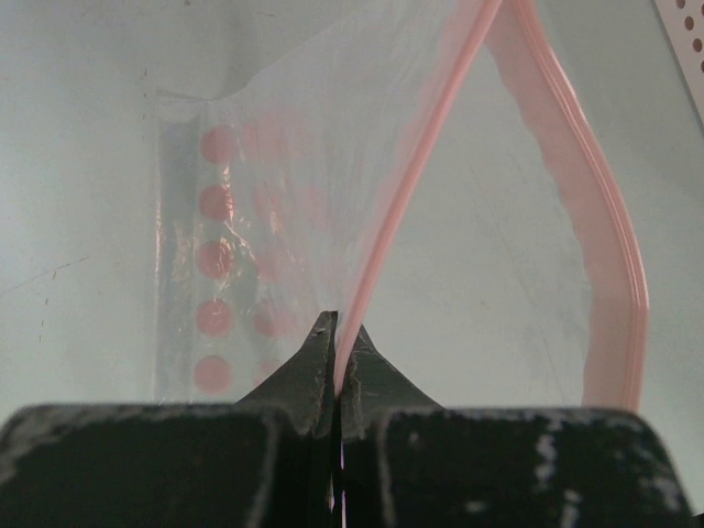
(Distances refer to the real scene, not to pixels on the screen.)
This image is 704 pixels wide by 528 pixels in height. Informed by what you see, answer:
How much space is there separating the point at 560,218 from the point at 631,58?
119 millimetres

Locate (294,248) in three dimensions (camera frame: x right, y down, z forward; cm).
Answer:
(-4.2, -1.1, 34.1)

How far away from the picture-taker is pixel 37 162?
1.077ft

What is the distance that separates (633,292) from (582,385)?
72mm

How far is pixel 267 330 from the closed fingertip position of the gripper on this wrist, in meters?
0.198

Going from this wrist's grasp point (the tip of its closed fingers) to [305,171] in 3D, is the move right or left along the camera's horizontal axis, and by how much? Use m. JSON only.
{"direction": "left", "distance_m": 0.030}

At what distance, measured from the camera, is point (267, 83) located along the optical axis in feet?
1.078

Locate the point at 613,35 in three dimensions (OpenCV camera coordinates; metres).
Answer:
(0.178, -0.156, 0.323)

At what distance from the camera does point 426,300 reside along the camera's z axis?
12.80 inches

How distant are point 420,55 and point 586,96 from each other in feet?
0.386

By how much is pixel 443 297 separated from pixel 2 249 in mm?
312

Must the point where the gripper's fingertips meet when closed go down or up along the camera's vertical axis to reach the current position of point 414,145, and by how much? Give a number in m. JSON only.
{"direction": "up", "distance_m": 0.104}

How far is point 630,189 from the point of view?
12.71 inches

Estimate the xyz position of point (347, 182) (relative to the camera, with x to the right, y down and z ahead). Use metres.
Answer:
(-0.004, -0.059, 0.341)

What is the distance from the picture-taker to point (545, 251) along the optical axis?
1.063 feet

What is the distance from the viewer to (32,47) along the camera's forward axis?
0.328 m

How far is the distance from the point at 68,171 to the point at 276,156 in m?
0.146

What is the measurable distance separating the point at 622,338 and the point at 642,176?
0.111 m

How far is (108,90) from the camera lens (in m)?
0.328

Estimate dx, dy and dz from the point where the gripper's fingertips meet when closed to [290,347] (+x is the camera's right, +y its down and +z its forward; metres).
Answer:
(-0.040, 0.040, 0.188)

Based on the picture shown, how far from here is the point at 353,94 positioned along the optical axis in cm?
34.2

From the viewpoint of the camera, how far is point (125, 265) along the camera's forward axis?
32.7 cm
